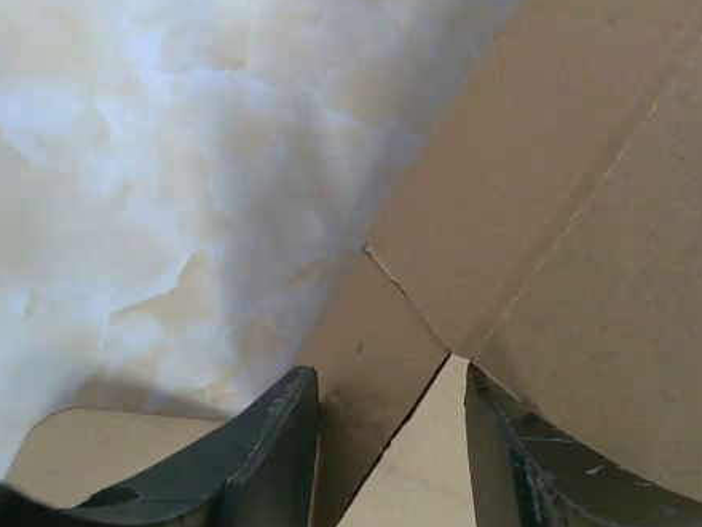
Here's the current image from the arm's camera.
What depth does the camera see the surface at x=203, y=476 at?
approximately 0.082m

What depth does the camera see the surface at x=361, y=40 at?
approximately 0.179m

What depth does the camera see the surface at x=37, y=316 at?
approximately 0.157m

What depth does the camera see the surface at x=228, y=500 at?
approximately 0.072m

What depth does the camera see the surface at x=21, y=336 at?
approximately 0.156m

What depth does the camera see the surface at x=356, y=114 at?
approximately 0.181m

